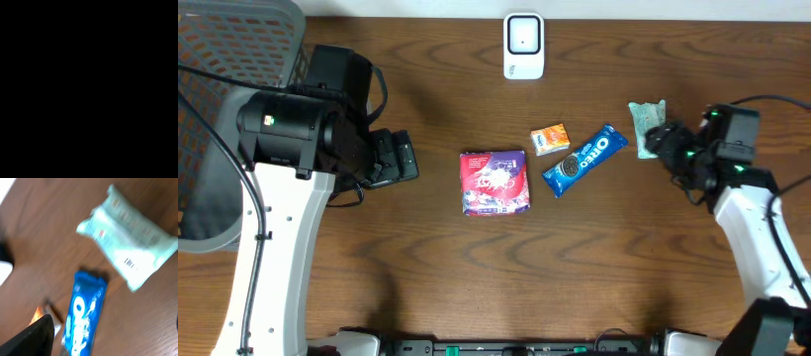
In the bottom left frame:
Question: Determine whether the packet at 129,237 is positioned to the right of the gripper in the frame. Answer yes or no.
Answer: yes

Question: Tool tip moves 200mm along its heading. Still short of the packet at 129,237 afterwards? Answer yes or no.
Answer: no

